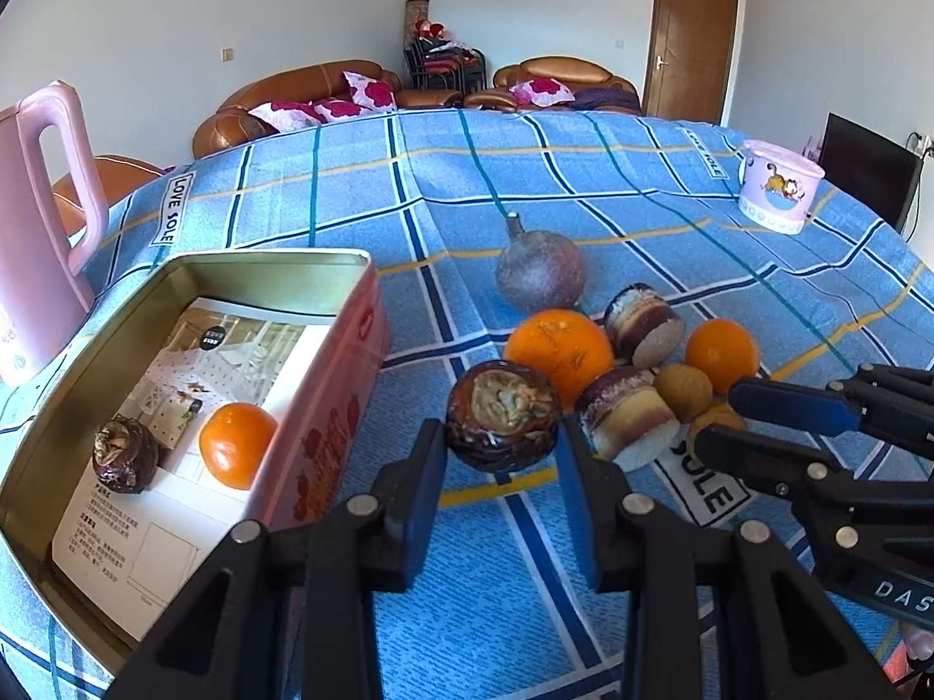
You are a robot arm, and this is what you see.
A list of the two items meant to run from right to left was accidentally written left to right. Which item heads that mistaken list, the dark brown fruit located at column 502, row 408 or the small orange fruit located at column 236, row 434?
the small orange fruit
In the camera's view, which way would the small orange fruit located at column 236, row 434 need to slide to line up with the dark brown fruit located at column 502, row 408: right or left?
right
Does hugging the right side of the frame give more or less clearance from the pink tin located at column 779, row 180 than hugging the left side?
less
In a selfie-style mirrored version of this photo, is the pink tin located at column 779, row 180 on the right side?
no
